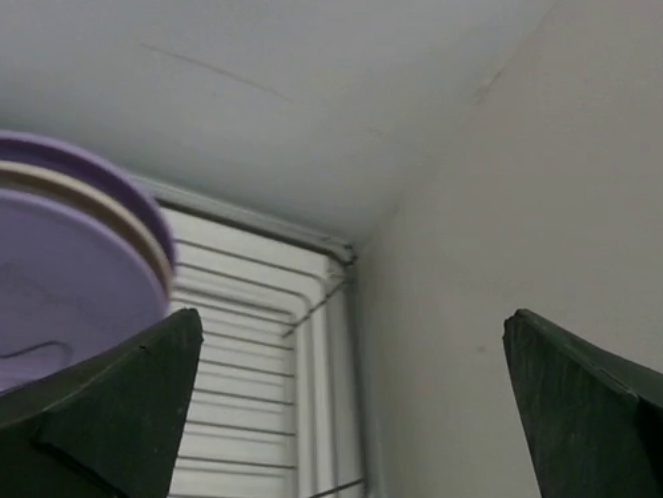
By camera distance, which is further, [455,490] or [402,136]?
[402,136]

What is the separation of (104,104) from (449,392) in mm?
488

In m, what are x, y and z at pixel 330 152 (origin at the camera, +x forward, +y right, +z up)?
(0.655, 0.000, 0.121)

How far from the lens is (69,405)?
0.277 feet

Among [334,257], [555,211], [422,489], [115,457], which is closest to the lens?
[115,457]

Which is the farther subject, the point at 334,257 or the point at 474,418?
the point at 334,257

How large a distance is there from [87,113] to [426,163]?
406mm

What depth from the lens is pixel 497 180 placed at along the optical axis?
0.54m

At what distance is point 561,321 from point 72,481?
0.41 m

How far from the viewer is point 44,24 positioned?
1.738ft

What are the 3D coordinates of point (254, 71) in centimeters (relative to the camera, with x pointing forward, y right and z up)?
(57.5, -8.3, 19.4)

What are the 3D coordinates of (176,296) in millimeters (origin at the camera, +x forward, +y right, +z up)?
(539, -156, -48)

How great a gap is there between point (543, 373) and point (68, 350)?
1.170ft

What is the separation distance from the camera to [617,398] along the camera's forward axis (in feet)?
0.28

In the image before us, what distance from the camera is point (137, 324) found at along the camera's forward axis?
0.37m

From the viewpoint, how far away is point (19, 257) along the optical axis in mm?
333

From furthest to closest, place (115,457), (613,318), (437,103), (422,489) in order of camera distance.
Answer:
(437,103) → (422,489) → (613,318) → (115,457)

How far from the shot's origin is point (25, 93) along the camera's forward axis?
0.58 metres

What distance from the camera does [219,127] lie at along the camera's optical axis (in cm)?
62.5

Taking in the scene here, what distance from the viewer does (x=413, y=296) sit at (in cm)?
62.5

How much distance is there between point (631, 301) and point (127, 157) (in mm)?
564

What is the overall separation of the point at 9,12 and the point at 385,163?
0.43m

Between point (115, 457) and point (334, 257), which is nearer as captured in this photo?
point (115, 457)
